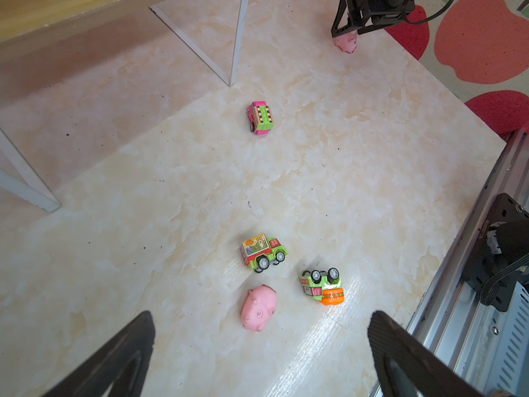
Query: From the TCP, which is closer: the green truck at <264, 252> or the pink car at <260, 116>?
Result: green truck
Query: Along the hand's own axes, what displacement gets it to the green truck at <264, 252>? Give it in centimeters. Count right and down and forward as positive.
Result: [0.4, 8.6, 14.1]
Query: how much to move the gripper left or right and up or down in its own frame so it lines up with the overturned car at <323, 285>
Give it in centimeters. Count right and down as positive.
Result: [7.3, 11.9]
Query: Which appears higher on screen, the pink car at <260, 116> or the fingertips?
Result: the pink car at <260, 116>
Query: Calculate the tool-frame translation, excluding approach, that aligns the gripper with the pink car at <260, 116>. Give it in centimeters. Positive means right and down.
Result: [0.1, -3.7]
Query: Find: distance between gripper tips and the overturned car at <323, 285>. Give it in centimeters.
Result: 18.8
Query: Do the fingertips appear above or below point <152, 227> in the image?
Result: below
